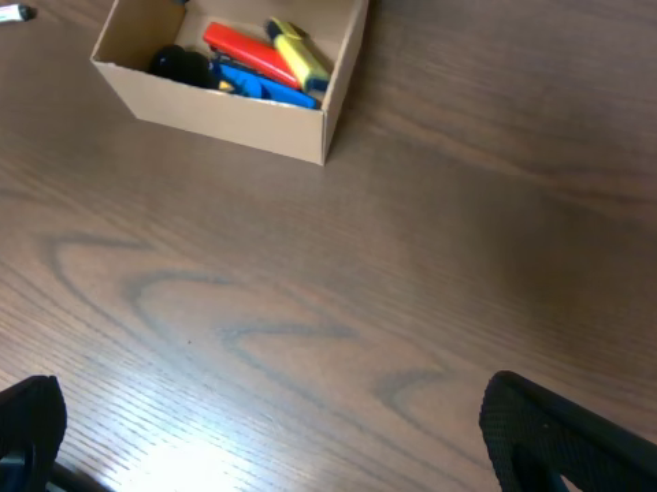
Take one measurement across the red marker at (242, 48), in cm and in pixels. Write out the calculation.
Actual span ~ 9.0 cm
Opposite edges: (207, 31), (294, 74)
Apparent span = sqrt((294 - 207)**2 + (74 - 31)**2) = 97 px
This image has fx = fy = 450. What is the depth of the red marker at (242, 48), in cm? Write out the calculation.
Distance = focal length * actual span / apparent span = 450 * 9.0 / 97 = 41.8 cm
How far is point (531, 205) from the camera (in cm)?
38.5
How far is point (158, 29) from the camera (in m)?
0.420
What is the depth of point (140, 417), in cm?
37.7
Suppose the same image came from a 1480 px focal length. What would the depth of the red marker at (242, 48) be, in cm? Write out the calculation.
Distance = focal length * actual span / apparent span = 1480 * 9.0 / 97 = 137.3 cm
